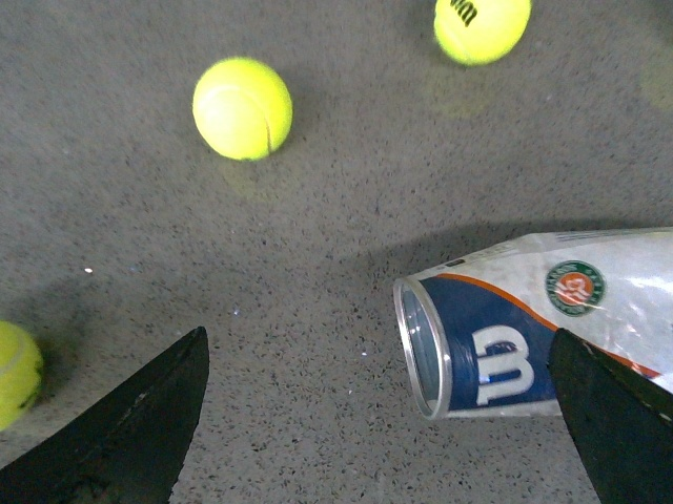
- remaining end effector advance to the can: 78 mm.
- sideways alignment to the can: Right 58 mm.
